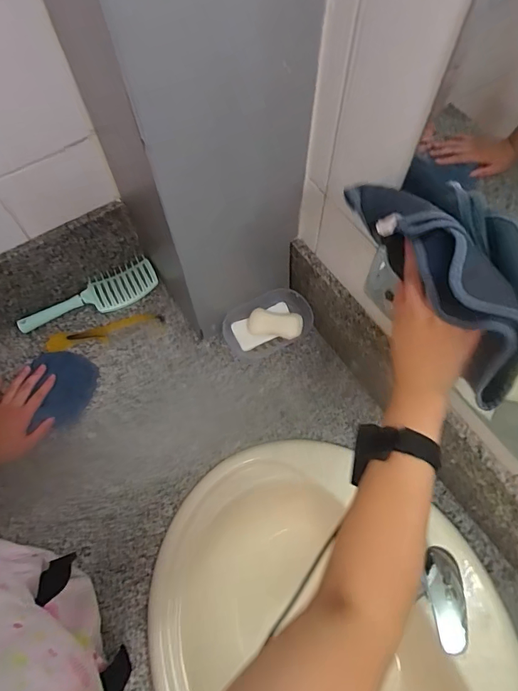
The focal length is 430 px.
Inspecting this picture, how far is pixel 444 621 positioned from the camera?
1.712 feet

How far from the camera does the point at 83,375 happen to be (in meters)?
0.724

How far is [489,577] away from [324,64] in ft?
2.248

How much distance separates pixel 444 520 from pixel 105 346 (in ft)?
2.005

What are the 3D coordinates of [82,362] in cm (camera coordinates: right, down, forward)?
(-30.1, 2.9, 73.3)

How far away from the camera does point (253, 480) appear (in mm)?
668

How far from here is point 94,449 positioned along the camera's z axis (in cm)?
67.7

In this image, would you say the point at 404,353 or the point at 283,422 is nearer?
the point at 404,353

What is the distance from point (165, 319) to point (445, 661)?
650mm

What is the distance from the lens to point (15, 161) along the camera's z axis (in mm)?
561

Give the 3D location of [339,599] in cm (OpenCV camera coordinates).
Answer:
(6.3, 20.0, 33.8)

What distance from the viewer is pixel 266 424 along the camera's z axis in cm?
69.5

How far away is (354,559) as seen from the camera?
1.180 feet

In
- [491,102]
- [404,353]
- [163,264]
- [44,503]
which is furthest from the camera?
[491,102]

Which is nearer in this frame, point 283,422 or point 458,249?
point 458,249

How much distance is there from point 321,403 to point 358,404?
0.062 metres

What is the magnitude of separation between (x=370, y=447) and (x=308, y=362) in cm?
32.0

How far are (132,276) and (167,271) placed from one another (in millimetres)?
68

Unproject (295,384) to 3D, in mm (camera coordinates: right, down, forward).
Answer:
(61, 65, 726)

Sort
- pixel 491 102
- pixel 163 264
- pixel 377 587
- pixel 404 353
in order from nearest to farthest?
pixel 377 587 < pixel 404 353 < pixel 163 264 < pixel 491 102

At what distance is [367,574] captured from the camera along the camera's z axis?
0.345 metres

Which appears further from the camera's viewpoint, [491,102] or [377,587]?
[491,102]

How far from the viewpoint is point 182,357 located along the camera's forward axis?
2.441ft
